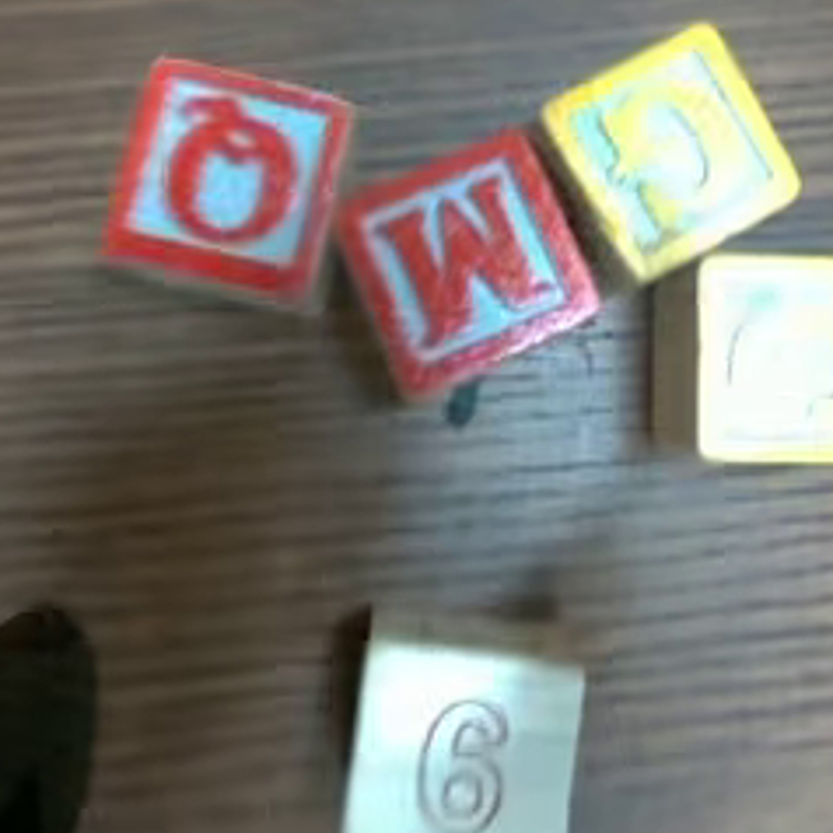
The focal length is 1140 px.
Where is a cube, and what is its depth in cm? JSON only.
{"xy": [474, 684], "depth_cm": 15.6}
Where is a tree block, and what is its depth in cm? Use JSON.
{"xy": [775, 320], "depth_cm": 16.6}
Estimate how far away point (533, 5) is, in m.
0.201
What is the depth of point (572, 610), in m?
0.189
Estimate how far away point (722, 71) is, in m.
0.169
